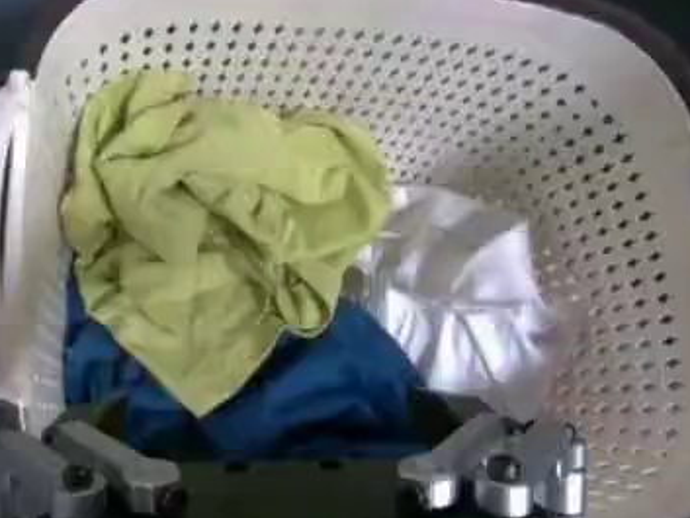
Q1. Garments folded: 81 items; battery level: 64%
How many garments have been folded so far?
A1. So far, 81 items have been folded.

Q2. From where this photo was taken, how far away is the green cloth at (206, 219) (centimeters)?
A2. 38.5 centimeters

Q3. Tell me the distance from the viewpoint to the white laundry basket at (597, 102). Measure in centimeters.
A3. 44.2 centimeters

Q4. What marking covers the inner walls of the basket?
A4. Rows of small holes

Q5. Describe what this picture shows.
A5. A pale basket holds crumpled green, blue and white cloths, with parts of a metal gripper visible along the bottom edge.

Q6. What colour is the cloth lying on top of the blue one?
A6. It is yellowish green.

